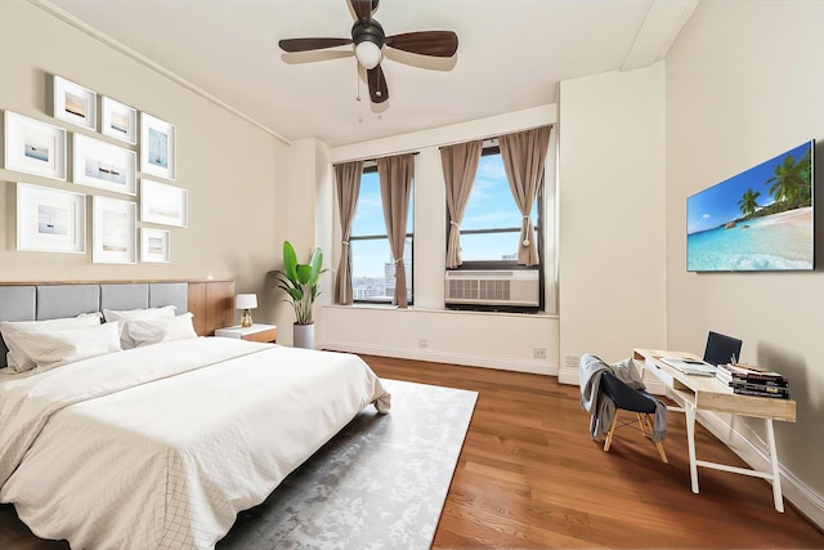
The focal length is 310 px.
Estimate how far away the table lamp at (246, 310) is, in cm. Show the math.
Edge pixels: (246, 293), (246, 327)
Actual size ≈ 39.7 cm
Size in the image = 327 - 293 = 34 px
Distance = focal length * actual size / size in the image = 310 * 39.7 / 34 = 362.0 cm
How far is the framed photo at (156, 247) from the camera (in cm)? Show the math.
Edge pixels: (154, 228), (154, 263)
Actual size ≈ 33.6 cm
Size in the image = 263 - 228 = 35 px
Distance = focal length * actual size / size in the image = 310 * 33.6 / 35 = 297.6 cm
